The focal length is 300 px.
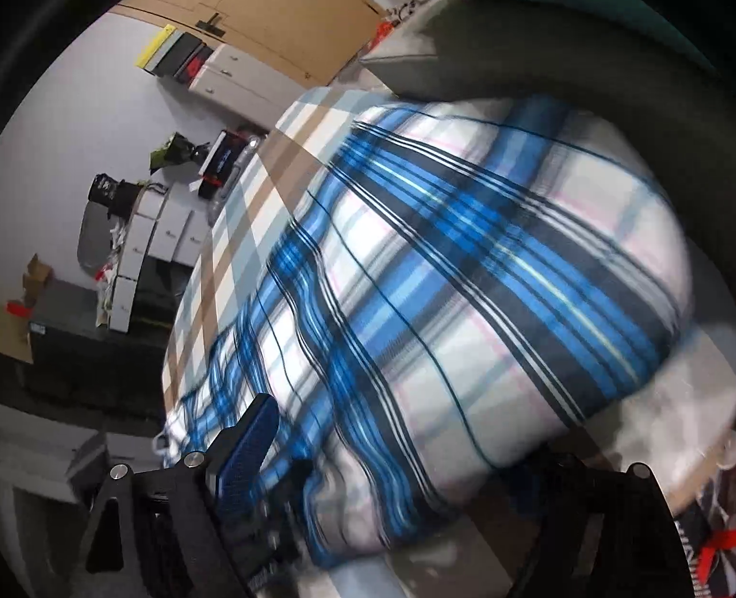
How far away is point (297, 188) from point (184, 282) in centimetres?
160.2

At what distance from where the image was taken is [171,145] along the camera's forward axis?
113.5 cm

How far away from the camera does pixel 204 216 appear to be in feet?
4.270

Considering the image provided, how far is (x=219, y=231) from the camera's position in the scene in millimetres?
493

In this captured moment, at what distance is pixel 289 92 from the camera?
3.555 ft

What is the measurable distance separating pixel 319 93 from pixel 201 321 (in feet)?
1.345

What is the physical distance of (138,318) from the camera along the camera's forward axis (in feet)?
4.726

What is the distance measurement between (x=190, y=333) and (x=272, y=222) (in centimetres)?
30.8

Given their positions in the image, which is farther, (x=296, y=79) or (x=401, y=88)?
(x=296, y=79)

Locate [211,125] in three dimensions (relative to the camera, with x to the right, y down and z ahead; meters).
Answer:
(-0.914, -1.017, 1.331)

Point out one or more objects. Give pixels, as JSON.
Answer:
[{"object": "plaid cloth", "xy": [466, 272]}]

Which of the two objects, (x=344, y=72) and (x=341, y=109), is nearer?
(x=341, y=109)

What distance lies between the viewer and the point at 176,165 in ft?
4.104

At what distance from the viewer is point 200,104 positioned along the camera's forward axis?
1217 mm

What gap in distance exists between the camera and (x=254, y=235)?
1.164 ft

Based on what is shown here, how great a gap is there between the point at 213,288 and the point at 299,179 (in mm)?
238

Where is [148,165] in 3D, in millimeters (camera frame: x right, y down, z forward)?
(-1276, -799, 1243)
